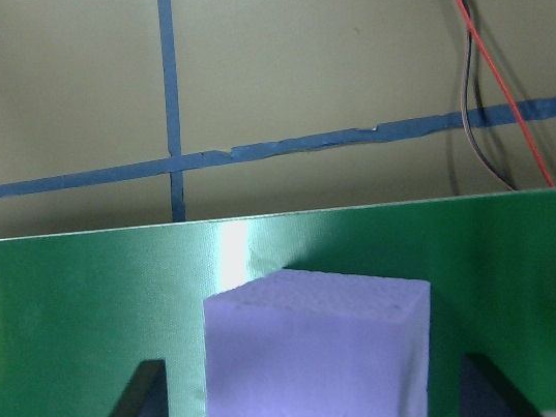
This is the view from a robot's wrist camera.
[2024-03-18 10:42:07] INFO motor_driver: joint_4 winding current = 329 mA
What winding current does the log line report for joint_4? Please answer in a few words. 329 mA
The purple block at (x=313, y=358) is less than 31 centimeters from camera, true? Yes.
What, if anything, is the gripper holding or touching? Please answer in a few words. Nothing, as far as is visible.
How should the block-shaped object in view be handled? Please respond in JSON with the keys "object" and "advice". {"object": "purple block", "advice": "Centre the jaws on two opposite flat sides, close them gently until contact is firm, and then lift straight up."}
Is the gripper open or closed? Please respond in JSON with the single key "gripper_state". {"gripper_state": "open"}
